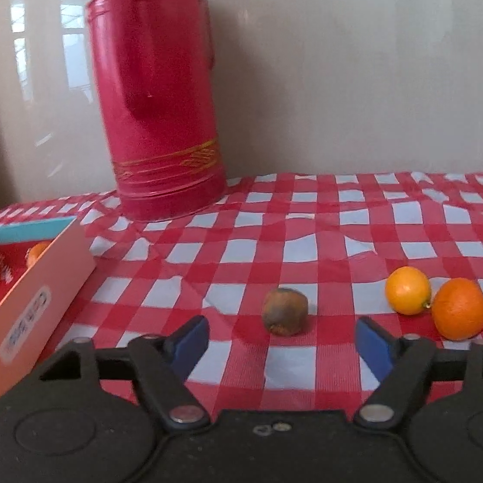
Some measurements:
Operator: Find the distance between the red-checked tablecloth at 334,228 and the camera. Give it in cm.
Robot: Maybe 29.9 cm.
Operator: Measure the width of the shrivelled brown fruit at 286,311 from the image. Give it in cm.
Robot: Best guess: 2.9 cm.
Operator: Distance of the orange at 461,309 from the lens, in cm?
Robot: Around 16.5 cm.
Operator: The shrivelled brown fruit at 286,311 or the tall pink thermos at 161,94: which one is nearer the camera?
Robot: The shrivelled brown fruit is nearer the lens.
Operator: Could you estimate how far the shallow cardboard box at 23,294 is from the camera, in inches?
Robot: Depth: 6.8 in.
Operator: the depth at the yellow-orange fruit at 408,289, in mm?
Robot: I'd estimate 193 mm.
